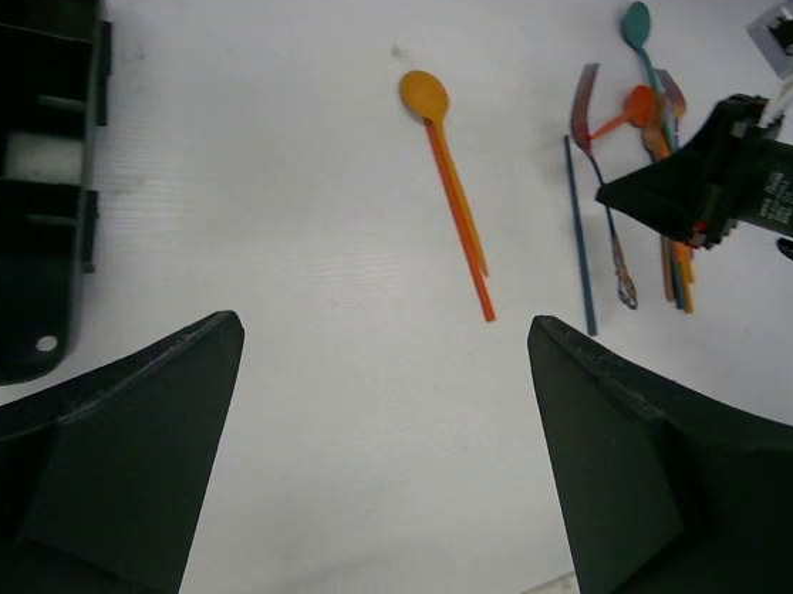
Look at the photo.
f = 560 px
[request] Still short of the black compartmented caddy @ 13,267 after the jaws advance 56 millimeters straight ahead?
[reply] yes
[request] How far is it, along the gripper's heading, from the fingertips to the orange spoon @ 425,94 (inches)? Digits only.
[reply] 11.9
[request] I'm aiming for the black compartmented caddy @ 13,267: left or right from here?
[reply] left
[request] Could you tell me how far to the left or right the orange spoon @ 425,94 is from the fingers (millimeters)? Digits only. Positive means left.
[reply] -20
